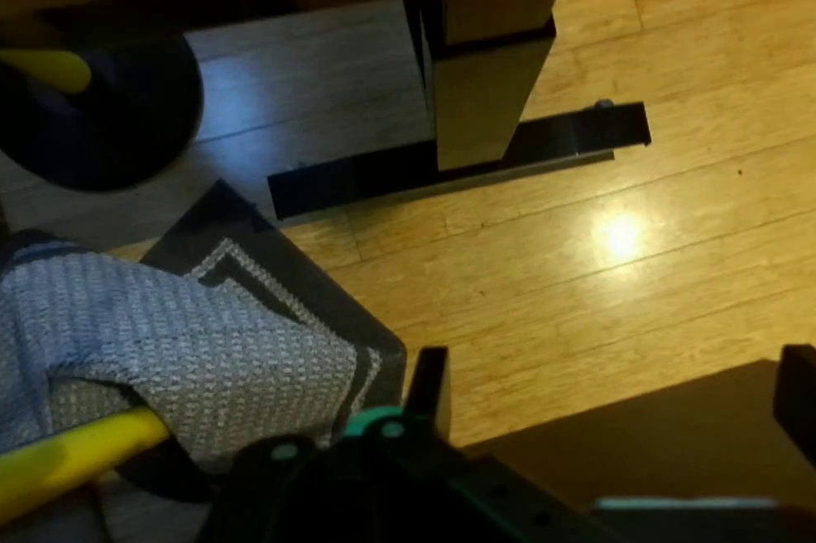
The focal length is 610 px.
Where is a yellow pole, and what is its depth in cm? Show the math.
Location: (66, 466)
Opposite edges: (44, 441), (69, 490)
Size in the image = √((69 − 44)² + (490 − 441)²) = 55 px
Actual size ≈ 6.1 cm
Depth = focal length × actual size / size in the image = 610 × 6.1 / 55 = 67.7 cm
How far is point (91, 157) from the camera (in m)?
1.080
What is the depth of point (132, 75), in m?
1.078
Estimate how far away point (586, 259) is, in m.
1.165
